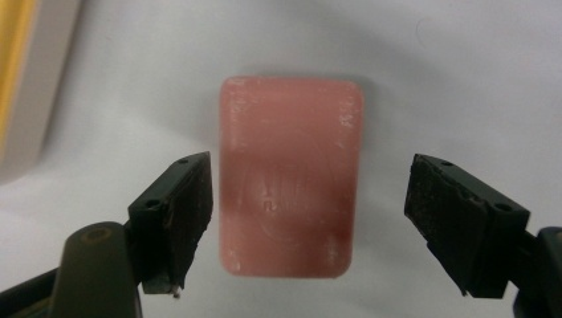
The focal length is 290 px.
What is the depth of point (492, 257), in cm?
6.7
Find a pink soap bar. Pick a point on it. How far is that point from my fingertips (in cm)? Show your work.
Where the fingertips would meet: pixel (303, 175), depth ≈ 11.2 cm
Pink soap bar: pixel (292, 118), depth ≈ 10.1 cm
Ahead = object depth − fingertip depth = 10.1 − 11.2 = -1.1 cm
Right of the fingertips ≈ -0.5 cm
Down from the fingertips ≈ -2.1 cm
Total distance = √(ahead² + right² + down²) = √((-1.1)² + (-0.5)² + (-2.1)²) = 2.4 cm
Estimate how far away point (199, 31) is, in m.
0.12
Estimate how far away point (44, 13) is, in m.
0.10
